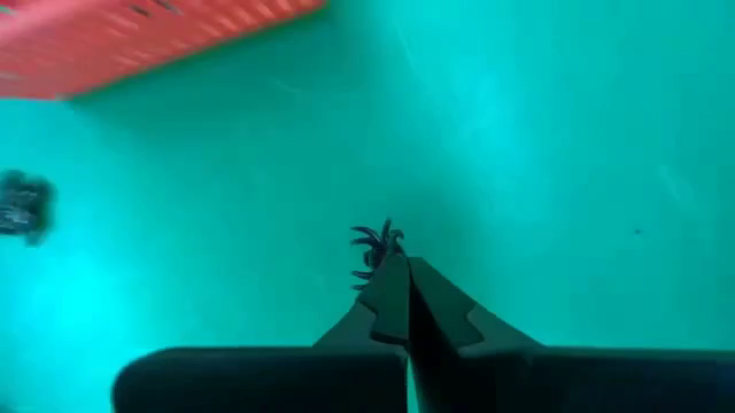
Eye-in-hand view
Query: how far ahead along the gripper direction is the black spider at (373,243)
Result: 2.3 centimetres
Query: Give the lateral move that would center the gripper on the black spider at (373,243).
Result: left 1.0 centimetres
